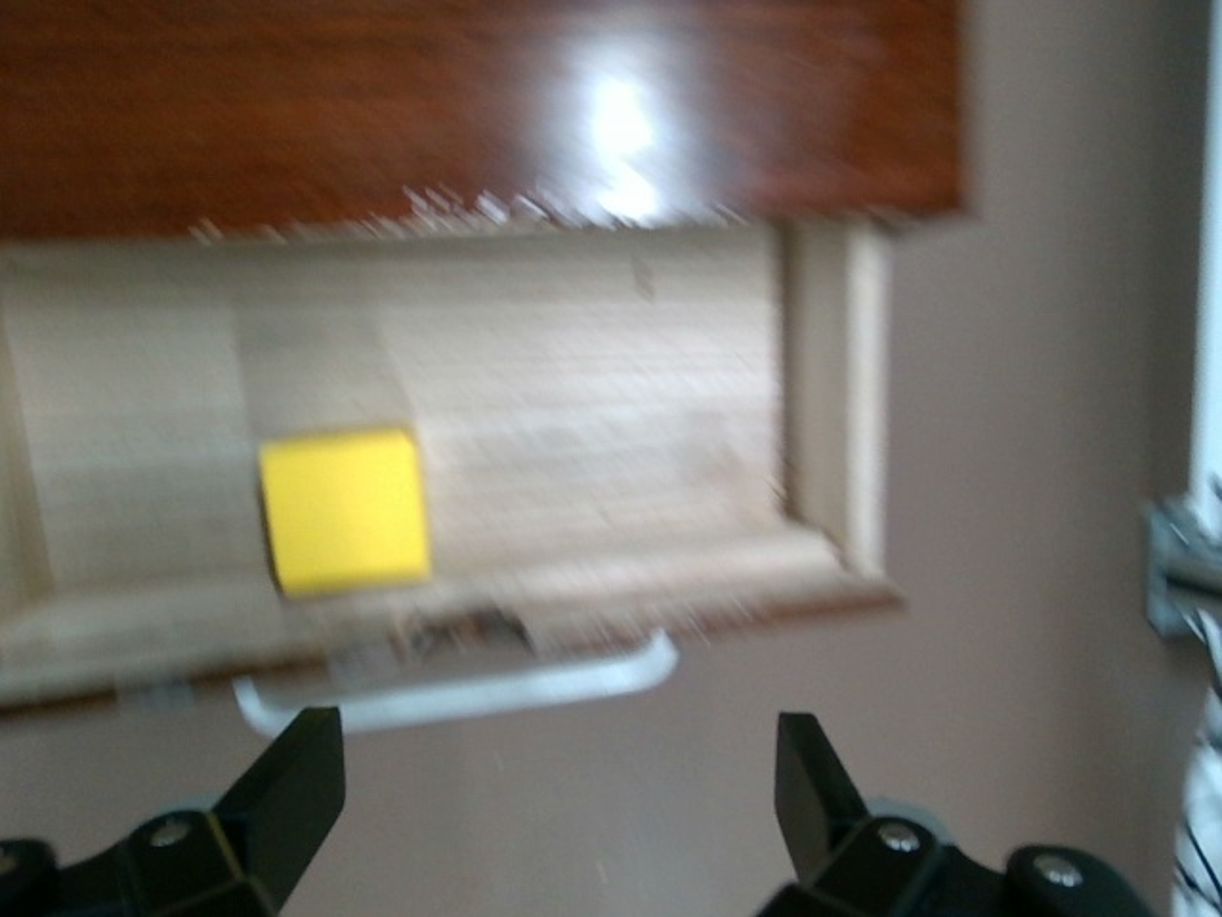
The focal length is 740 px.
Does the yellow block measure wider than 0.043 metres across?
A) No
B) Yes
B
